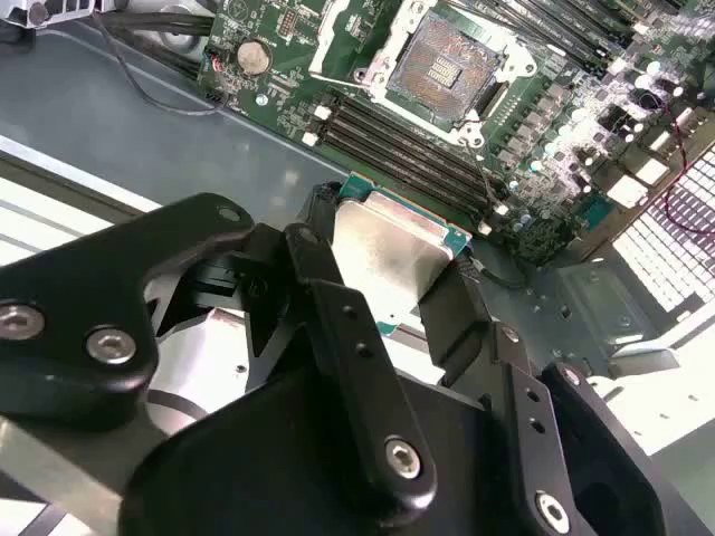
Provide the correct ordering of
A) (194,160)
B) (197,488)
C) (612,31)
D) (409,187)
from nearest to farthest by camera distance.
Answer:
(197,488) < (194,160) < (612,31) < (409,187)

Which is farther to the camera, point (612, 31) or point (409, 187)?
point (409, 187)

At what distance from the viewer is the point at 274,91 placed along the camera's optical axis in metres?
0.299

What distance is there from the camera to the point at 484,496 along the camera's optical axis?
0.073 meters

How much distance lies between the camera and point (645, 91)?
0.947 ft

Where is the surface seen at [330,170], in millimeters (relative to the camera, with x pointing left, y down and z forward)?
(18, -67, 316)

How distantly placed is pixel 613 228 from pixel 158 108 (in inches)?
12.51

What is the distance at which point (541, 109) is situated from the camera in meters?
0.294

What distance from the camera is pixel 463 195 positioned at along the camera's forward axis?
33.9 centimetres

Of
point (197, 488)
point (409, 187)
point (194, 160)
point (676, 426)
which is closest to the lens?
point (197, 488)

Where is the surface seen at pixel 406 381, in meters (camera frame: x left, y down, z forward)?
(-0.010, 0.023, 0.088)

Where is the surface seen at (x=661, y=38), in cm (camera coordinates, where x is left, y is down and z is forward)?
(-19.0, -14.1, 27.2)

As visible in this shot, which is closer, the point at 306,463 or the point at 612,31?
the point at 306,463

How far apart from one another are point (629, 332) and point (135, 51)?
0.362 m

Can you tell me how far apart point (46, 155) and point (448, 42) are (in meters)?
0.228

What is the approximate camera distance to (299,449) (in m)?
0.067

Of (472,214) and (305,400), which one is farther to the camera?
(472,214)

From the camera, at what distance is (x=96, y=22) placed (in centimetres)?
26.8

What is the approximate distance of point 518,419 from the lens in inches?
3.32

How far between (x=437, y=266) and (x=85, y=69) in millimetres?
240

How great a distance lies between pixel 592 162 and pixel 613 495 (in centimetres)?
28.2

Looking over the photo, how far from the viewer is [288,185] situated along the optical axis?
0.269m

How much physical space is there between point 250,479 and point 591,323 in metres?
0.265
